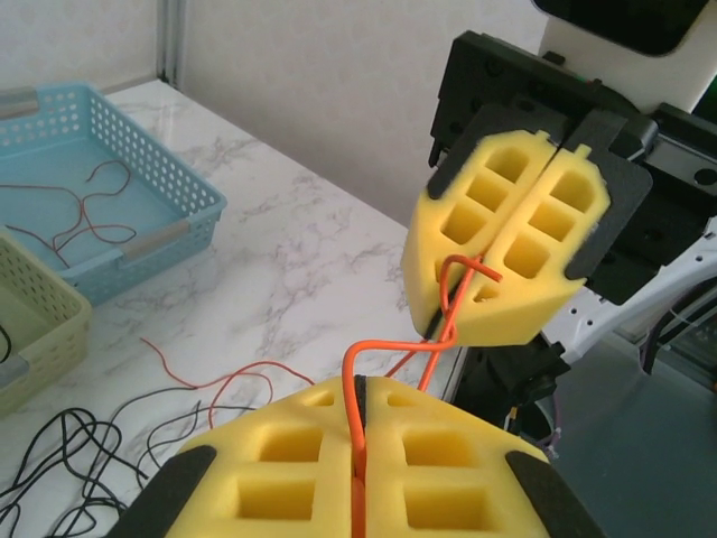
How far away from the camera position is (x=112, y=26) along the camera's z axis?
2.326 feet

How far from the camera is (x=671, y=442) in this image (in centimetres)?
63.3

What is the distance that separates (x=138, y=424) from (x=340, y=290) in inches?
11.57

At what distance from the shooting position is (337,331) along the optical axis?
557 millimetres

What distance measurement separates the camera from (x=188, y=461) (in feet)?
0.201

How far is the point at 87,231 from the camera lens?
0.526 m

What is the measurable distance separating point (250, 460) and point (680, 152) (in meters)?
0.149

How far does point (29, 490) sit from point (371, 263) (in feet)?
1.530

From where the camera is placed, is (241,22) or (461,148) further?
(241,22)

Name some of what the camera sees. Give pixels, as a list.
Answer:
- orange cable (355, 410)

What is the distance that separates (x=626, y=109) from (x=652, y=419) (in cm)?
69.0

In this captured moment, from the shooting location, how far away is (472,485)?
58 mm

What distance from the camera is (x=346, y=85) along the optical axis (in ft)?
2.426

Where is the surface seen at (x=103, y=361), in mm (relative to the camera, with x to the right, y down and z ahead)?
(-252, 93, 432)

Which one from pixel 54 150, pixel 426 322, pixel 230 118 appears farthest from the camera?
pixel 230 118

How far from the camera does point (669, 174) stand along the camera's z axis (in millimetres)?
136

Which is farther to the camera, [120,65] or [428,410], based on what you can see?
[120,65]

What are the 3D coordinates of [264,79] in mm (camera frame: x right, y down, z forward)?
(-169, -347, 800)
